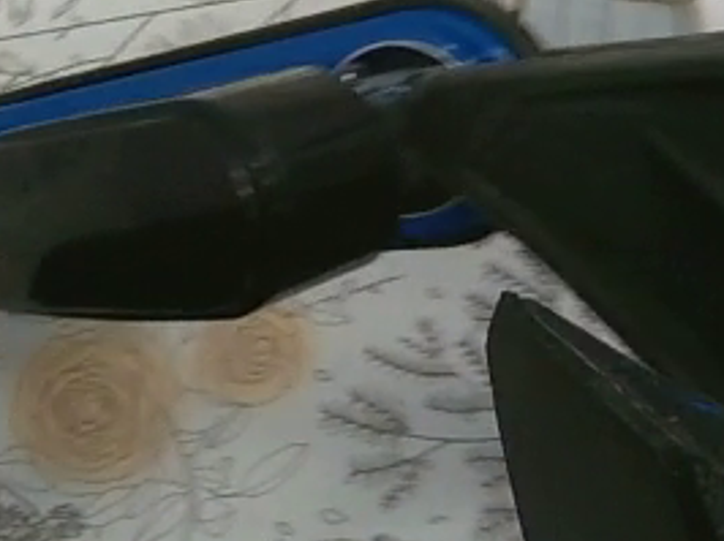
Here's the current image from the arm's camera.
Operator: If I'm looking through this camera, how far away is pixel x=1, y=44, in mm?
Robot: Approximately 246 millimetres
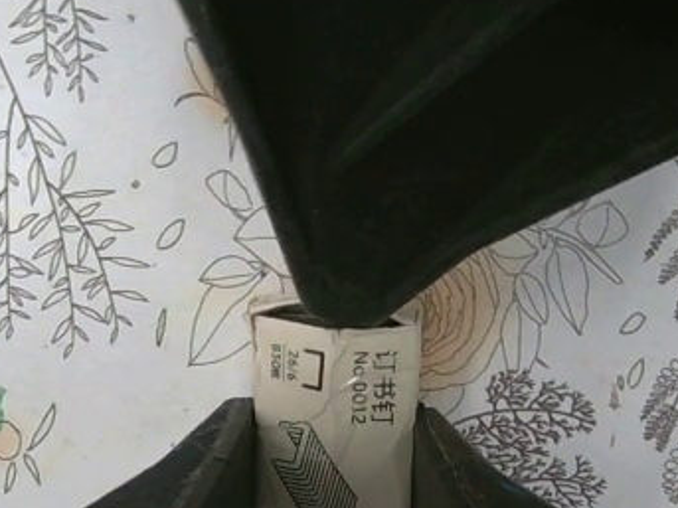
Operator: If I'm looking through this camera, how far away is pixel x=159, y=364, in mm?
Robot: Approximately 157 millimetres
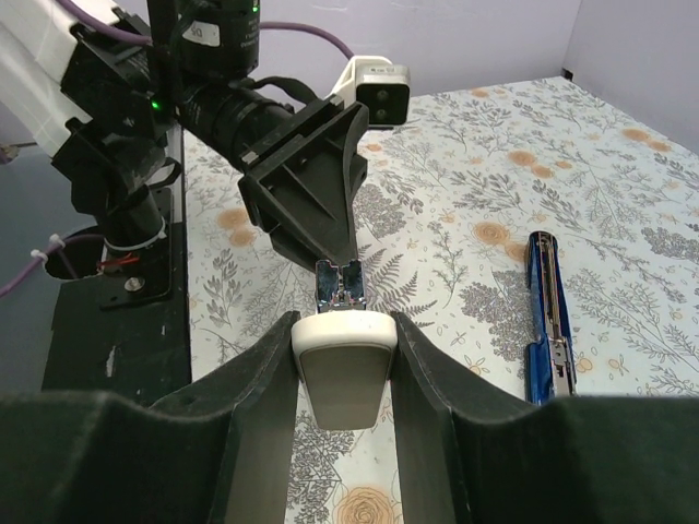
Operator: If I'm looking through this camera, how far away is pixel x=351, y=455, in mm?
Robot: Approximately 312 millimetres
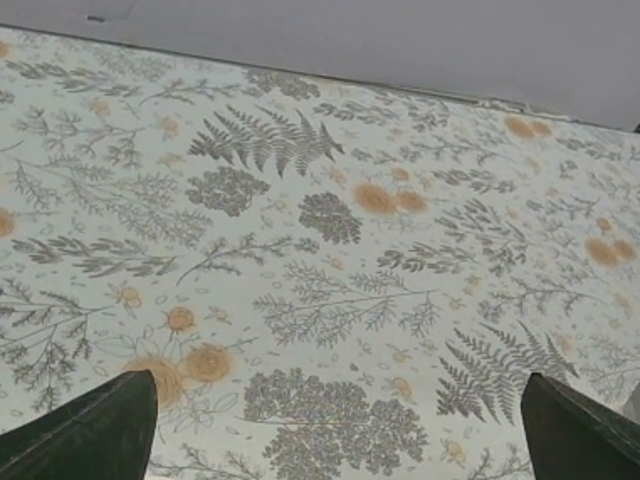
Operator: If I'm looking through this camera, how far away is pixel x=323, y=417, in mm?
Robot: Approximately 434 millimetres
